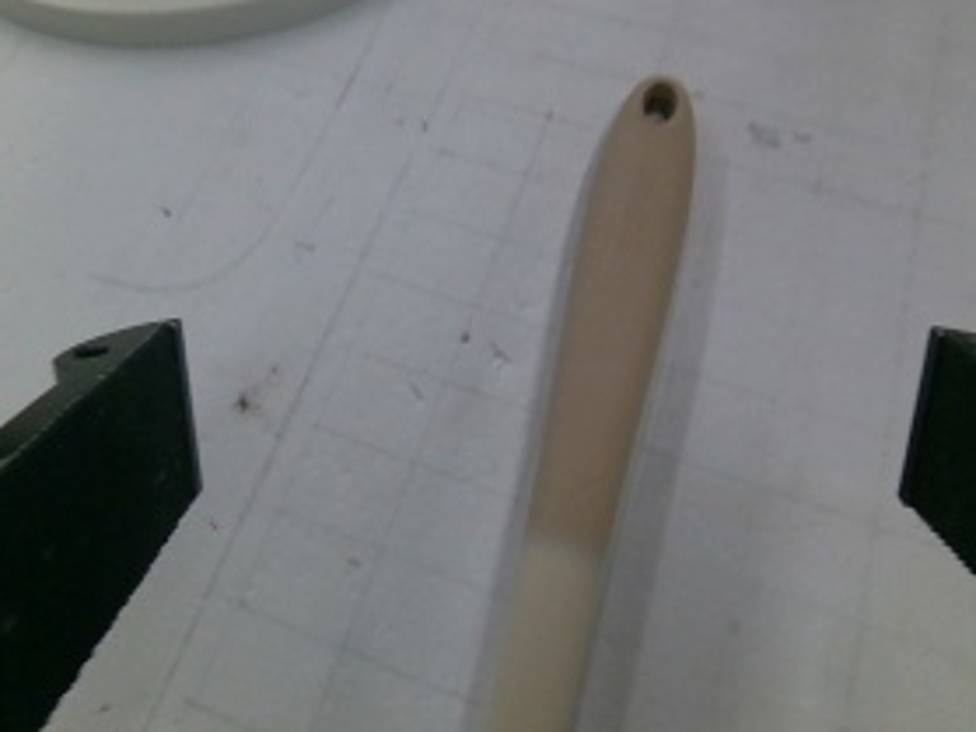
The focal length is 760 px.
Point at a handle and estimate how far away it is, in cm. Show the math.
Position in the image: (617, 327)
Opposite edges: (548, 398), (641, 417)
Span in the image = sqrt((641 - 548)^2 + (417 - 398)^2) = 95 px
Real span ≈ 1.9 cm
Distance = focal length * real span / span in the image = 760 * 1.9 / 95 = 15.2 cm
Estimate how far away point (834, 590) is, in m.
0.152
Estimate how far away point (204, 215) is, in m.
0.195
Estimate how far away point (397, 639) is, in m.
0.152
